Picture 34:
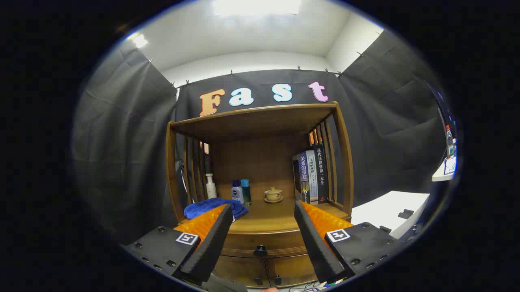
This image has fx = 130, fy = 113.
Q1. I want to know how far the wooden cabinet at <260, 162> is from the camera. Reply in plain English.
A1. Its depth is about 70.4 cm.

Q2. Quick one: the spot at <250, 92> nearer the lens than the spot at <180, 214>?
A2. no

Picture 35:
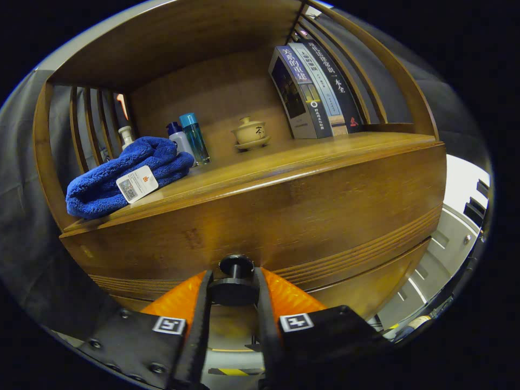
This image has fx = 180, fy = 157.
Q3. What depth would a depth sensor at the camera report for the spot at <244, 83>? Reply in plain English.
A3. Depth: 40.4 cm.

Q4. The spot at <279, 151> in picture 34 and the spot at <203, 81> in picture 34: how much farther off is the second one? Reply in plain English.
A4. Close to 68.8 cm.

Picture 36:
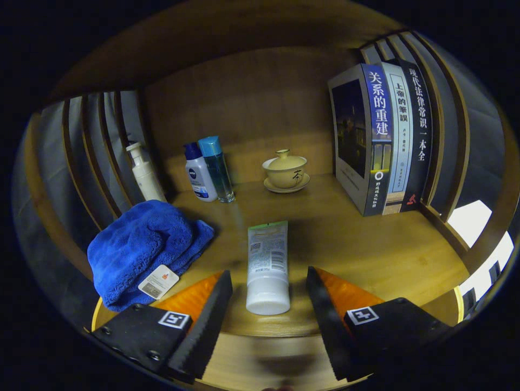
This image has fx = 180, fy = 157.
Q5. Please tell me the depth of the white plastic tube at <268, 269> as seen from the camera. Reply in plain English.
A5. 14.2 cm or so.

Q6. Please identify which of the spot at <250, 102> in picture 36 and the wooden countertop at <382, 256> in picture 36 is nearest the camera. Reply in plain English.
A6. That would be the wooden countertop at <382, 256> in picture 36.

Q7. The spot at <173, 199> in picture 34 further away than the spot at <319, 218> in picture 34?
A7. yes

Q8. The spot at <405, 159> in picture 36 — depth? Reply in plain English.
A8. Maybe 17.0 cm.

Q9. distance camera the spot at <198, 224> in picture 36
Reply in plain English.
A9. Close to 21.6 cm.

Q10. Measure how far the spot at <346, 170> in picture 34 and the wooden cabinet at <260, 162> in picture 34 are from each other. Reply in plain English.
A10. About 44.8 cm.

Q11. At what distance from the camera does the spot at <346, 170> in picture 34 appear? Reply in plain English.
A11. It's roughly 34.2 cm from the lens.

